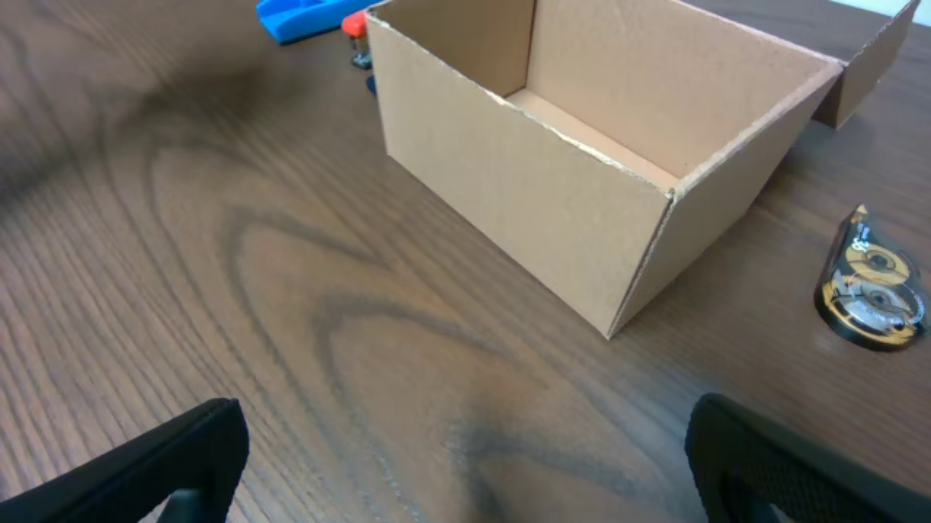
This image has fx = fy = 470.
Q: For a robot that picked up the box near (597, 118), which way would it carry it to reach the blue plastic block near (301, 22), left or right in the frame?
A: left
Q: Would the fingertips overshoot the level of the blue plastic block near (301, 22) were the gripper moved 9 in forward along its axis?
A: No.
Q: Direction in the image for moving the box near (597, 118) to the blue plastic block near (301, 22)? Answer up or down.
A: up
